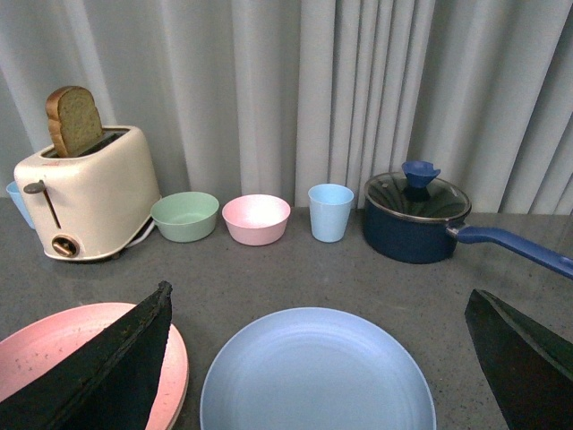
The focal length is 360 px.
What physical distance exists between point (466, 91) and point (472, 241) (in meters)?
0.264

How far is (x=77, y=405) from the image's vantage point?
0.201 ft

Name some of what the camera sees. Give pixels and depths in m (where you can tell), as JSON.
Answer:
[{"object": "long handle", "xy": [519, 248], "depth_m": 0.449}, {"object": "pink plate", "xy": [63, 354]}, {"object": "dark blue lidded pot", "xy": [416, 218], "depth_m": 0.519}, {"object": "light blue plate", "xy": [318, 377], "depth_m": 0.383}]

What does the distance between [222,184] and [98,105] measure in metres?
0.264

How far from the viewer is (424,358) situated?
411 mm

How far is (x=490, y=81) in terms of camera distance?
24.03 inches

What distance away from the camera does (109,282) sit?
0.519m

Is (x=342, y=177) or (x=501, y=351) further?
(x=342, y=177)

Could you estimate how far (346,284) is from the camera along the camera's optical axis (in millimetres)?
522

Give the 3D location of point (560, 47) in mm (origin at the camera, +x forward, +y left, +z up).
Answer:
(568, -438, 277)

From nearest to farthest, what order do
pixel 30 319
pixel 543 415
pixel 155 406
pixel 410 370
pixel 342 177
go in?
pixel 543 415 → pixel 155 406 → pixel 410 370 → pixel 30 319 → pixel 342 177

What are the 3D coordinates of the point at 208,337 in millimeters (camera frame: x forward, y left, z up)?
(434, 96, -144)

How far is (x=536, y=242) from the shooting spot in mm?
631

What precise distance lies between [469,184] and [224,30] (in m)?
0.548

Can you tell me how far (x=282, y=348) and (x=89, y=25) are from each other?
56.4 centimetres

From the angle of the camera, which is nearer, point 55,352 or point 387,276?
point 55,352

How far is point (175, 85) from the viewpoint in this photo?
59.6 cm

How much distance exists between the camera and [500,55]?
1.936 ft
